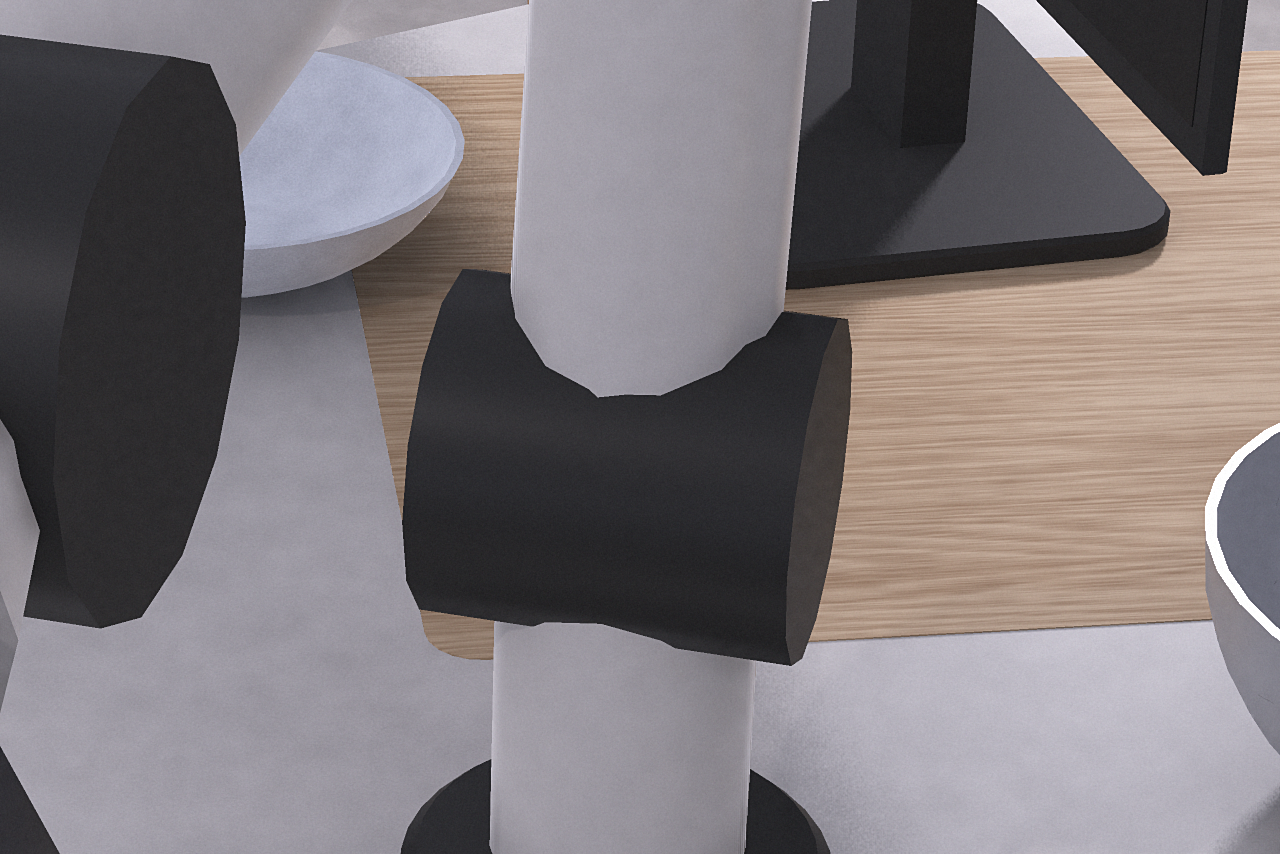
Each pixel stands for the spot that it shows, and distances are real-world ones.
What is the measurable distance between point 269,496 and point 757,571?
33.9 cm

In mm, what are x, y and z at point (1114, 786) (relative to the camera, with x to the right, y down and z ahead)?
(130, 98, 1029)

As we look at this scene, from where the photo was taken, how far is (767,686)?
3.497 ft

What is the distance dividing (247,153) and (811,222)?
20.3cm

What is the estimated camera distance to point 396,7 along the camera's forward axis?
3813 millimetres

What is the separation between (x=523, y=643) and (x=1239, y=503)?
0.247 meters

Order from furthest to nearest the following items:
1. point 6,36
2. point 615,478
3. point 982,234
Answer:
point 982,234
point 615,478
point 6,36

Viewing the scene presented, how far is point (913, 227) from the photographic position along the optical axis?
51.31 inches

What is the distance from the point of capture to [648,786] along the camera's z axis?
35.00 inches

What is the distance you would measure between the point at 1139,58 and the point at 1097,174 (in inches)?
9.09

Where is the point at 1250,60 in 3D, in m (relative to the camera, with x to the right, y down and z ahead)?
(0.238, -0.143, 1.466)

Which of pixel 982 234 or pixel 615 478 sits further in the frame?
pixel 982 234

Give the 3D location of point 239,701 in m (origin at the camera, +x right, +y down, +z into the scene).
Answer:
(-0.112, 0.077, 1.049)

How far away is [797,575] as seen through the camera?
2.807 ft

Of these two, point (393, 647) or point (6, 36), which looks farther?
point (393, 647)

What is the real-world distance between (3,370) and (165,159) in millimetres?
46

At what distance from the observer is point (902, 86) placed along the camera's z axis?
1.351 m

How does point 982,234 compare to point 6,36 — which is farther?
point 982,234

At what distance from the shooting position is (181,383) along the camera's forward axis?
54.8 cm

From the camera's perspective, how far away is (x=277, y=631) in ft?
3.549

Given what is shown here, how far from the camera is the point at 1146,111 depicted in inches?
43.99

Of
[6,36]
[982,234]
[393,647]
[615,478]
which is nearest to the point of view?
[6,36]

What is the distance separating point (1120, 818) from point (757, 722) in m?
0.105
